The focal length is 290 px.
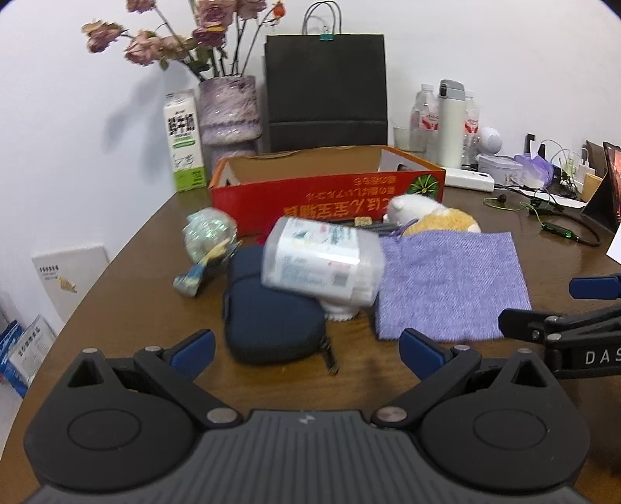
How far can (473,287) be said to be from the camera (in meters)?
0.22

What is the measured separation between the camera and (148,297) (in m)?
0.27

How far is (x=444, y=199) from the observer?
1.551 feet

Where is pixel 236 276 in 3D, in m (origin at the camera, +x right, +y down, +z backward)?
(-0.060, 0.014, -0.239)

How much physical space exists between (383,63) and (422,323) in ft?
1.78

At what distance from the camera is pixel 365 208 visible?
38.2 centimetres

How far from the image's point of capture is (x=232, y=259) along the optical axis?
266 millimetres

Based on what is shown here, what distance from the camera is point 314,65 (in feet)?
1.65

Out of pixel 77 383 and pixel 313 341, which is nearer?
pixel 77 383

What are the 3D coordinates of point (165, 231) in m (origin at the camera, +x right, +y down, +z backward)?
(-0.224, -0.045, -0.417)

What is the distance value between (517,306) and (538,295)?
0.07 meters

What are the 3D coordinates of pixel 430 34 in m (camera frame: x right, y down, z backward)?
(0.323, -0.592, -0.537)

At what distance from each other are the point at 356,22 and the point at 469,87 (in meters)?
0.36

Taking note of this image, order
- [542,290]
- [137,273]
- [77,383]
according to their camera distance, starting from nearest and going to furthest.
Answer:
[77,383] → [542,290] → [137,273]

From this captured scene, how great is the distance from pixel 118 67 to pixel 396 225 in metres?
0.80

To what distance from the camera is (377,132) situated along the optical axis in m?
0.57

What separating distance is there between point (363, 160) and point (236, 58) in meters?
0.34

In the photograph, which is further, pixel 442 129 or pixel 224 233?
pixel 442 129

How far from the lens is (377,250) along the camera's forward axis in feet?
0.69

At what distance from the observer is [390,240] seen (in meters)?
0.24

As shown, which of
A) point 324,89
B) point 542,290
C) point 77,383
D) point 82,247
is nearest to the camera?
point 77,383

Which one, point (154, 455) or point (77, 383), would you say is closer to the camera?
point (154, 455)

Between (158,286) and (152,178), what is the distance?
21.40 inches
